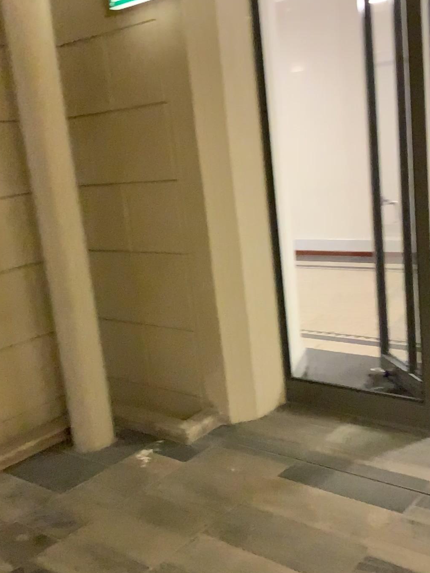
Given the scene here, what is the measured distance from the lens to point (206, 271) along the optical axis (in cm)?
345

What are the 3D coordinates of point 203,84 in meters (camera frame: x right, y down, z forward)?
(-0.06, -0.98, 3.27)

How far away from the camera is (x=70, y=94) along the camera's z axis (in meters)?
3.81

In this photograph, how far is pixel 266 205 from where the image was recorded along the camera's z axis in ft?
12.0

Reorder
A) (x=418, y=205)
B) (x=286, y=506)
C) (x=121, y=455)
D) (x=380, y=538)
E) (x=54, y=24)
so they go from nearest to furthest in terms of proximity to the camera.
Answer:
(x=380, y=538) → (x=286, y=506) → (x=418, y=205) → (x=121, y=455) → (x=54, y=24)

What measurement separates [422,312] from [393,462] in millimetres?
709

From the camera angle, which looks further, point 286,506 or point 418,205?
point 418,205

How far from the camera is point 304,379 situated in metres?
3.77

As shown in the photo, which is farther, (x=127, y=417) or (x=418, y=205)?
(x=127, y=417)

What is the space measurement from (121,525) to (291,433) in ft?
3.42

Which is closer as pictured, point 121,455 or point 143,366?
point 121,455

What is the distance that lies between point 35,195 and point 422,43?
1.92 meters

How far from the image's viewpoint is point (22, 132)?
340cm

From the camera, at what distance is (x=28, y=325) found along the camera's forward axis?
3.81m

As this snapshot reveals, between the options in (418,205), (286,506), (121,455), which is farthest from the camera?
(121,455)

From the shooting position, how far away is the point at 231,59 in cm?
334

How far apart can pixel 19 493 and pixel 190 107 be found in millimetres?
1976

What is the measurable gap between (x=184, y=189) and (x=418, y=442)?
5.46 feet

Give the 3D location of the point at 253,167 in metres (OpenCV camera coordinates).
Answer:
(0.20, -0.62, 3.51)

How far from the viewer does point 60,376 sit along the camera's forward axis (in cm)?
379

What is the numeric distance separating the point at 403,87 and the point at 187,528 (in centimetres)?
211

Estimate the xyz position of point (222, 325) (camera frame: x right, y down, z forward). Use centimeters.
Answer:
(4, 20, 349)

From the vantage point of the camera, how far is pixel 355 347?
4.69 m
